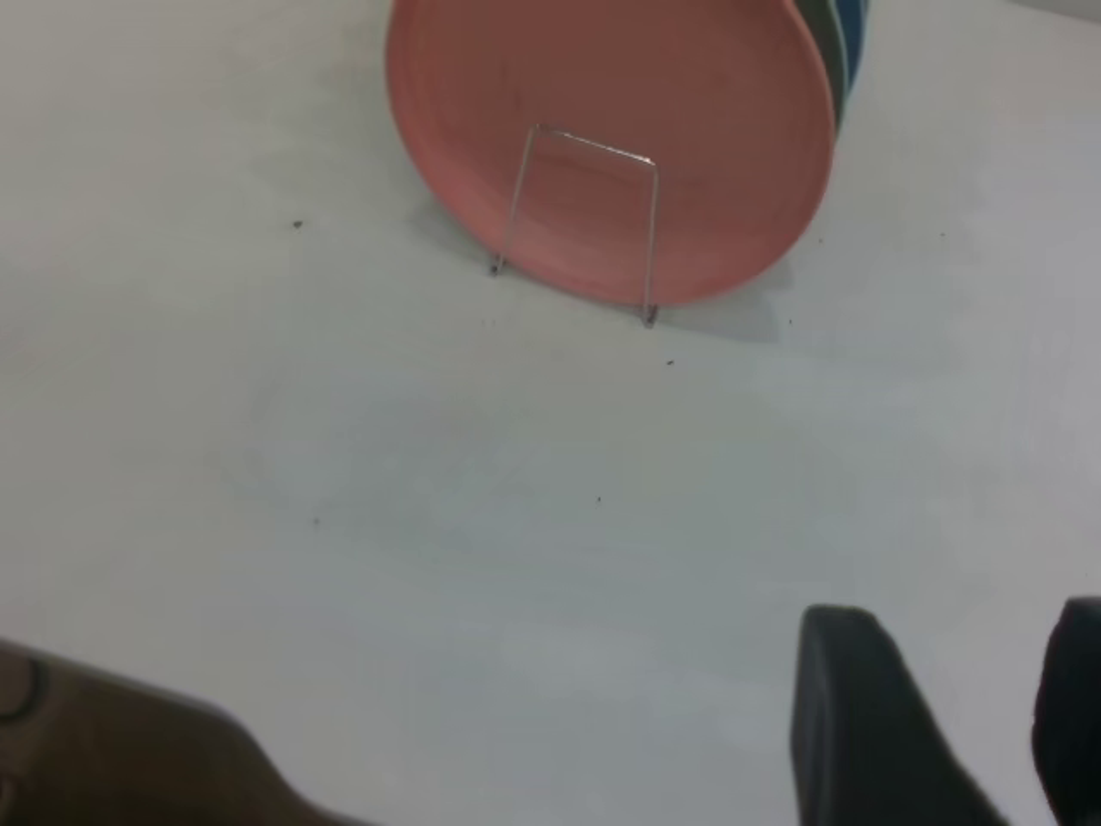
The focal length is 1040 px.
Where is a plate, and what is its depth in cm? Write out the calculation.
Position in the image: (654, 85)
Edges: (413, 162), (831, 162)
Size in the image = 831 - 413 = 418 px
Actual size: about 19.9 cm
Depth = focal length * actual size / size in the image = 1040 * 19.9 / 418 = 49.5 cm
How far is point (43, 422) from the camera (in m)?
0.469
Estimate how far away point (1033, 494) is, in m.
0.491
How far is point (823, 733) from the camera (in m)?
0.108
